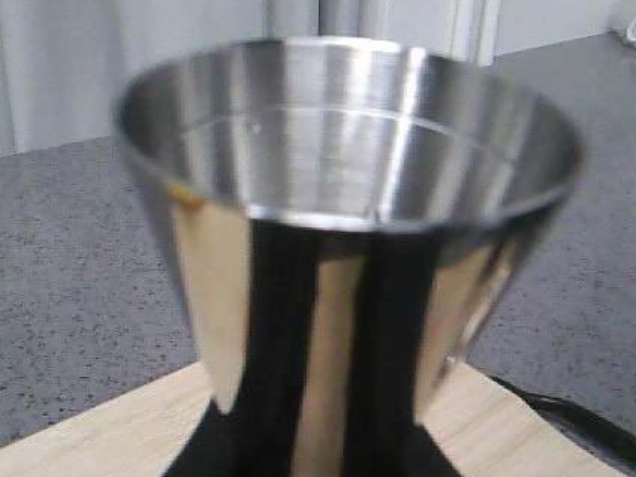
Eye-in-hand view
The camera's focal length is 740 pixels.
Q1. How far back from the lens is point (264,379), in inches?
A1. 2.9 inches

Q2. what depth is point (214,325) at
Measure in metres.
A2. 0.074 metres

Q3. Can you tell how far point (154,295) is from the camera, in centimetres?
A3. 39.5 centimetres

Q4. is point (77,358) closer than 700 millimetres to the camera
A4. Yep

